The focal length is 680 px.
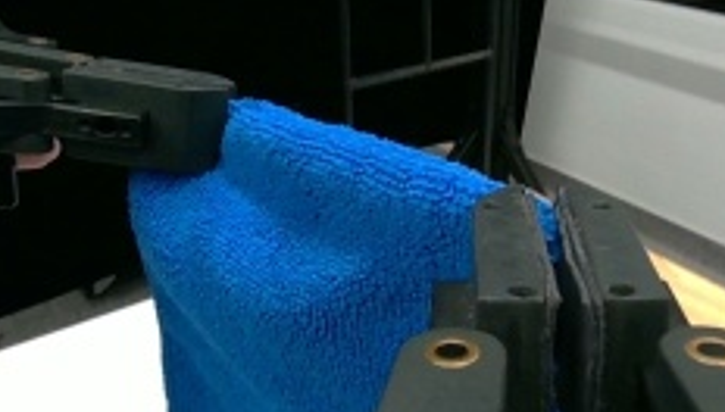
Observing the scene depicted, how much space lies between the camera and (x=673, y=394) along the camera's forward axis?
6.1cm

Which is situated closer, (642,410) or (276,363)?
(642,410)

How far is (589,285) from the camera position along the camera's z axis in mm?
79

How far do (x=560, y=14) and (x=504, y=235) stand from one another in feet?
5.682

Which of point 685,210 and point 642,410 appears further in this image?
point 685,210

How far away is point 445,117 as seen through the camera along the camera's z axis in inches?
68.79

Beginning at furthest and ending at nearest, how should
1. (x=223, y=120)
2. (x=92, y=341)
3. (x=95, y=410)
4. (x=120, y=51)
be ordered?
1. (x=120, y=51)
2. (x=92, y=341)
3. (x=95, y=410)
4. (x=223, y=120)

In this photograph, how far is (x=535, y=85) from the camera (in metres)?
1.830

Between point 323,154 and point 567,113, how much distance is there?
5.615 ft

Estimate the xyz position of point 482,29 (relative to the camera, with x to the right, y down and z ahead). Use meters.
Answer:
(0.276, -0.402, 1.519)

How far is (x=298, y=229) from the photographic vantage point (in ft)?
0.565

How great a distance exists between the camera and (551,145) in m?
1.844

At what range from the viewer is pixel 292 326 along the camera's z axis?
0.166 metres

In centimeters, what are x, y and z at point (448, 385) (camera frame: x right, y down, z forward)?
(0.8, 1.7, 6.4)

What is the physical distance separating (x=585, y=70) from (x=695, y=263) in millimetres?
557

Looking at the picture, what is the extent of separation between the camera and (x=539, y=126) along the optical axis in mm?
1867

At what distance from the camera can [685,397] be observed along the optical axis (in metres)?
0.059

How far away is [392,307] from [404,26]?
1495 mm

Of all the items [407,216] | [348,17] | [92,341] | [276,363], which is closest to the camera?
[407,216]

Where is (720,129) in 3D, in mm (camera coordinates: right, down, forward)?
(794, -171, 1400)

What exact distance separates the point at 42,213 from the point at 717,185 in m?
1.401

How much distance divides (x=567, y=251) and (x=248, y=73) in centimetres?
139.7

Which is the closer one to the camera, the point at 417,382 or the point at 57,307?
the point at 417,382
